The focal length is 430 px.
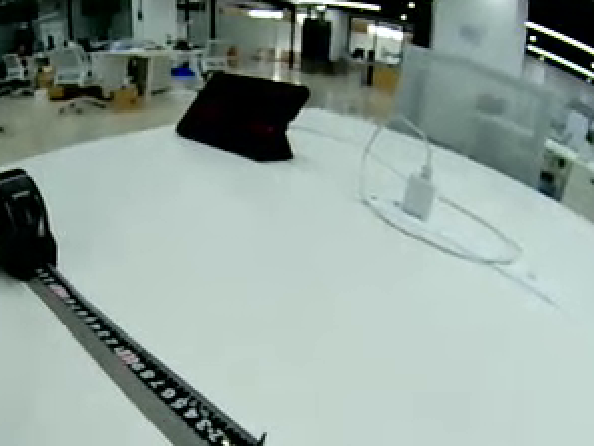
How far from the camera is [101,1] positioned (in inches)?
206.86

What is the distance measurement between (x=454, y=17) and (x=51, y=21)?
5.141 metres

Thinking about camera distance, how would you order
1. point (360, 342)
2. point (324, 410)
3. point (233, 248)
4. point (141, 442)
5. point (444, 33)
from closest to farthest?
point (141, 442) < point (324, 410) < point (360, 342) < point (233, 248) < point (444, 33)

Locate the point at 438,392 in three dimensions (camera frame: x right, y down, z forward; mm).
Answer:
(94, 98, 243)

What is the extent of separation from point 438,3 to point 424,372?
16.009 feet

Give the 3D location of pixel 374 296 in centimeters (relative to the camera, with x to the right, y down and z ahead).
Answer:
(6.1, 5.4, 32.4)

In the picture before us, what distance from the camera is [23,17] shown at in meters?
4.627

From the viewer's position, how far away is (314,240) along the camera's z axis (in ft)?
1.281

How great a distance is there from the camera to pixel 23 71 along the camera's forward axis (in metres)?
4.525

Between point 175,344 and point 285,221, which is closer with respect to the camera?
point 175,344

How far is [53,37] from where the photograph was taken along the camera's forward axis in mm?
4967

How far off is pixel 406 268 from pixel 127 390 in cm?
26.0

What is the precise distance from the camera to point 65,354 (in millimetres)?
215

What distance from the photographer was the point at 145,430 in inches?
7.14

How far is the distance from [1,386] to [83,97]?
4.904m

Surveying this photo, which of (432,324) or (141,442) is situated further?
(432,324)

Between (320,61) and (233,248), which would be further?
(320,61)

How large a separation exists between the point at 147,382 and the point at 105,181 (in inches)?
13.06

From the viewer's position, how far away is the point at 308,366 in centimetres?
24.4

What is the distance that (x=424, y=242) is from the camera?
16.93 inches

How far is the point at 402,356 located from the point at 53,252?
11.10 inches

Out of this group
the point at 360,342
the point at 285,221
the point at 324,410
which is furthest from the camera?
the point at 285,221

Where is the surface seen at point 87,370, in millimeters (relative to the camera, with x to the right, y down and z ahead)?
(-117, 82, 208)
